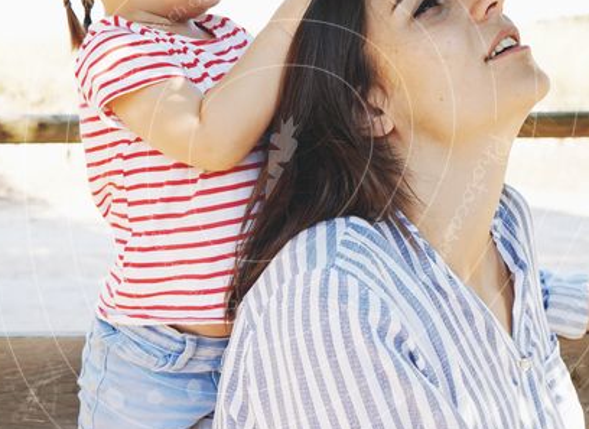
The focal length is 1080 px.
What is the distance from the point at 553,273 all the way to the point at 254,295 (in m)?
0.48

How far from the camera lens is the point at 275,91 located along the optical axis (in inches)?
34.2

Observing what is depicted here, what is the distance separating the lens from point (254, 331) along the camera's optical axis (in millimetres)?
801

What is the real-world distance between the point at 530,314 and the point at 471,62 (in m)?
0.25

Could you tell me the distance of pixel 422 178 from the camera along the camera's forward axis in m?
0.89

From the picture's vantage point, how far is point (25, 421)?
1.14 m

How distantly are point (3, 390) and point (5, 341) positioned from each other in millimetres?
54

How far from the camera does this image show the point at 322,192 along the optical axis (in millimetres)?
863

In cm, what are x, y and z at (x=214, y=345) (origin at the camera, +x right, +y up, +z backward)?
(-7, -12, -96)

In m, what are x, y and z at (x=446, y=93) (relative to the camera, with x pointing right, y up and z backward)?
(0.12, 0.10, -0.88)

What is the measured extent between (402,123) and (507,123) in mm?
86

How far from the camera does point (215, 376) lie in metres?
0.97

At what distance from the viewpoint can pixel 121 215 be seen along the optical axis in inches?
39.2

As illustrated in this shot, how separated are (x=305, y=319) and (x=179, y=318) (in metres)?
0.21

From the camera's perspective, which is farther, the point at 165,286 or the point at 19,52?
the point at 19,52

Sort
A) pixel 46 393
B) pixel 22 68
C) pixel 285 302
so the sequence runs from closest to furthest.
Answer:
1. pixel 285 302
2. pixel 46 393
3. pixel 22 68

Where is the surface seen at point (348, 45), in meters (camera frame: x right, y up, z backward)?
(0.04, 0.14, -0.88)

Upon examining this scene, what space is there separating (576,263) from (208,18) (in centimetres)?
325

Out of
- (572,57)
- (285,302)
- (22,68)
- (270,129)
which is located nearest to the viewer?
(285,302)

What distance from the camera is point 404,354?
2.58 feet

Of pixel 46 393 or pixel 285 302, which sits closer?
pixel 285 302

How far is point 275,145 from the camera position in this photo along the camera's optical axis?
3.07ft
